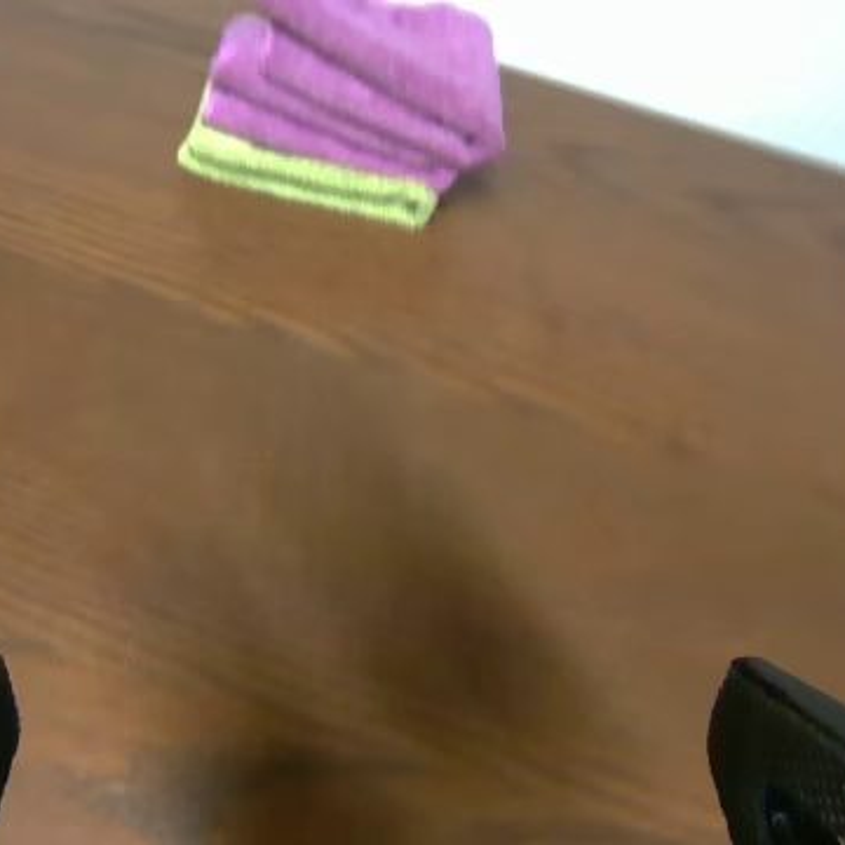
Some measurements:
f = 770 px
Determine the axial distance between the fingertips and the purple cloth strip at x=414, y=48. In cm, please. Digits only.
39.5
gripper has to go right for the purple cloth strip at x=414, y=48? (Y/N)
Y
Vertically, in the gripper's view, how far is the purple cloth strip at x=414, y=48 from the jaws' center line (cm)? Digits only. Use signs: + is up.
7.4
